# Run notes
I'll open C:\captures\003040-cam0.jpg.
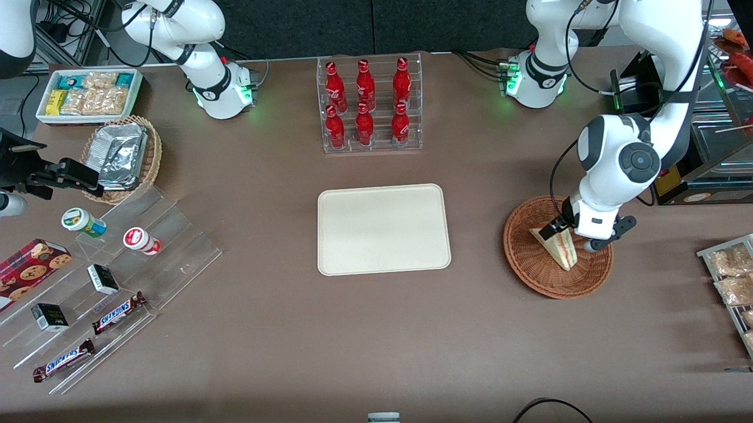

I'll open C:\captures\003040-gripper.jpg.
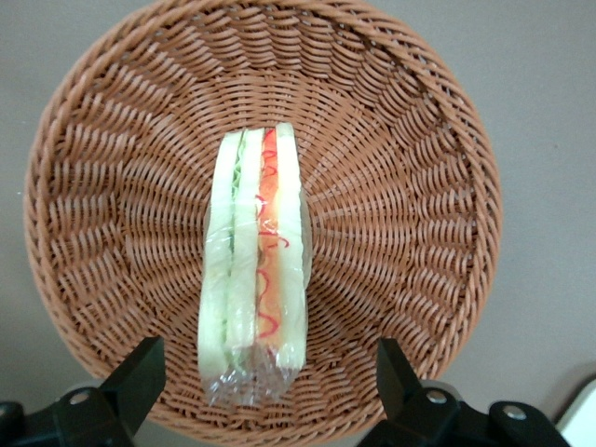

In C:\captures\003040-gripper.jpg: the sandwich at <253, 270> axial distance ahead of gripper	0.015 meters
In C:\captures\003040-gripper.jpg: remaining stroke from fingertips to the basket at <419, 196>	0.104 meters
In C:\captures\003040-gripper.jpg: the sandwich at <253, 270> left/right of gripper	Left
